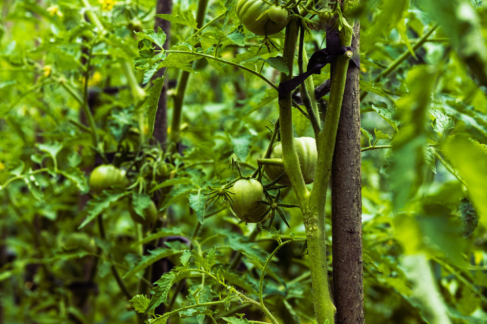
Is the width of the green leaf @ (411,136) above 0.09 metres?
=> nope
Give your best guess for how wide the unripe tomato @ (303,157) is.
=> 0.065 metres
Which of the unripe tomato @ (303,157) and the green leaf @ (411,136) is at the greater distance from the camera?
=> the unripe tomato
Camera-to-serrated leaf @ (153,101) range?
=> 0.860 metres
